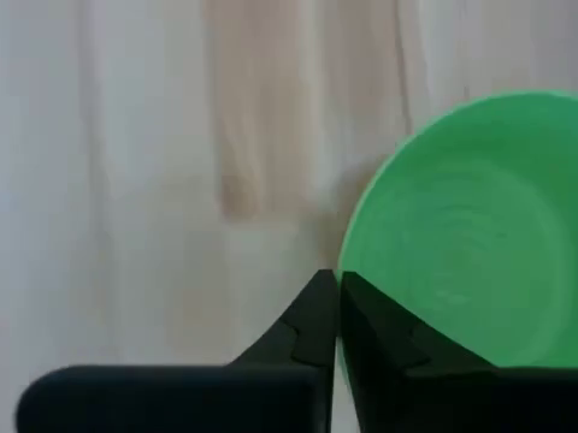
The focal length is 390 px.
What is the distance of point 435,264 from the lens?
144 millimetres

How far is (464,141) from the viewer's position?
132 millimetres

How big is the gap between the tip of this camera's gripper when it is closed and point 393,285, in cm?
4.4

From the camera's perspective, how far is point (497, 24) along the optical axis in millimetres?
158

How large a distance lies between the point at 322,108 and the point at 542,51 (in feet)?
0.32

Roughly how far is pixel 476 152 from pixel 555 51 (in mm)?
69

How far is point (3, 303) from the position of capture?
14.7 cm

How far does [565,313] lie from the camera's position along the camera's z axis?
140mm

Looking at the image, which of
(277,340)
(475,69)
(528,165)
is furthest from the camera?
(475,69)

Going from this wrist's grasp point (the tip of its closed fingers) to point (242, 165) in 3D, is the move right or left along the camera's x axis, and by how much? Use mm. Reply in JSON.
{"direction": "left", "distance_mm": 32}

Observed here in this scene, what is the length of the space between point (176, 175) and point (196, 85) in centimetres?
3.6

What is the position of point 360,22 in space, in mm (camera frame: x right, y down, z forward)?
(29, -78, 156)

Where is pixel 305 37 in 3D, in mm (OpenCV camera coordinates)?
(6, -71, 155)

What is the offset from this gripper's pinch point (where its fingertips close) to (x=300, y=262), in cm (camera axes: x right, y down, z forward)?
(-1.0, -0.2, 4.3)

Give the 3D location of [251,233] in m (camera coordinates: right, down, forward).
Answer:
(-0.015, 0.007, 0.151)

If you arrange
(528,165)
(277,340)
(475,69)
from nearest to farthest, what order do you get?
(277,340)
(528,165)
(475,69)

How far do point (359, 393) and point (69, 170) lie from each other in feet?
0.43

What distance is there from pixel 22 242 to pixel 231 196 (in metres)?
0.08

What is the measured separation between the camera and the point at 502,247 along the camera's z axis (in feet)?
0.47

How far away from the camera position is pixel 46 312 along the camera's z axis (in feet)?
0.48

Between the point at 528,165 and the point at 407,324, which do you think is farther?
the point at 528,165

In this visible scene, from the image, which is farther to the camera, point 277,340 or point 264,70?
point 264,70

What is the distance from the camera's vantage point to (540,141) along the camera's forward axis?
128mm

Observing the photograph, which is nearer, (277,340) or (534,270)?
(277,340)

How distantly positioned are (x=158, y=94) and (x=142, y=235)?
0.179ft

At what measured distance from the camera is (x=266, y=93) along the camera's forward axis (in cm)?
15.4

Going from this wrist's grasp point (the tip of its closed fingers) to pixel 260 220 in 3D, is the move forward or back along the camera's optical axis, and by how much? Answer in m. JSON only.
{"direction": "forward", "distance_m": 0.043}
